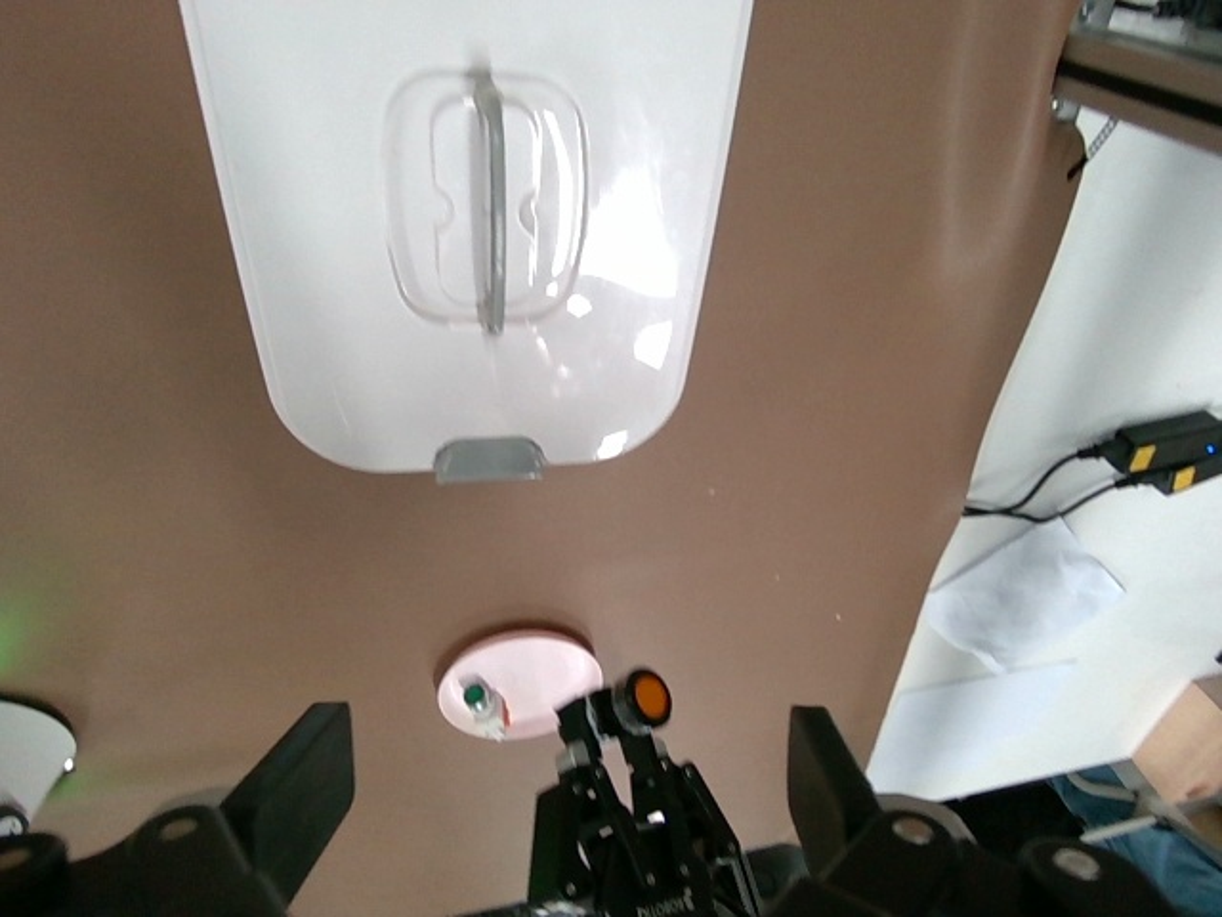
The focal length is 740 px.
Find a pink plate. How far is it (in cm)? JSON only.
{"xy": [545, 669], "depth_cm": 81.9}
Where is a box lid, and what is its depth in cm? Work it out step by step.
Pixel: (346, 308)
Edge pixels: (231, 236), (713, 236)
Size in the image = 713 − 231 = 482 px
Actual size ≈ 23.6 cm
Depth = focal length × actual size / size in the image = 740 × 23.6 / 482 = 36.2 cm
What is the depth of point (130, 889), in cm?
9.6
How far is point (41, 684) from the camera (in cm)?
69.8
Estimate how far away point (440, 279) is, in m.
0.376
